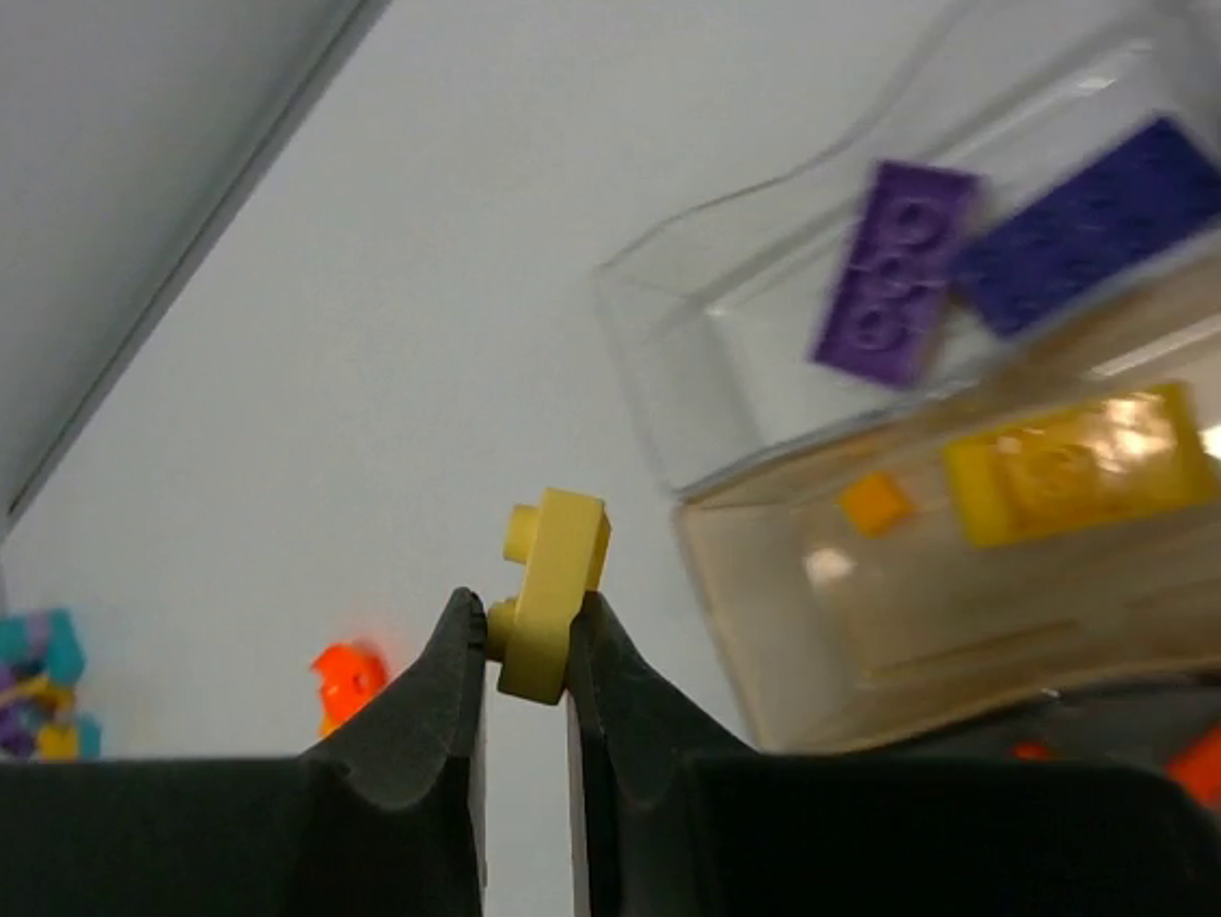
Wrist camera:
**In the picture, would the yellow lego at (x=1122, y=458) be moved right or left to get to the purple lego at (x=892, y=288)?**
left

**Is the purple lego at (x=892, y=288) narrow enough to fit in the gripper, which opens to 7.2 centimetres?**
yes

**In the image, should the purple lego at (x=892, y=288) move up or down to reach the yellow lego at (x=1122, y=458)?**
down

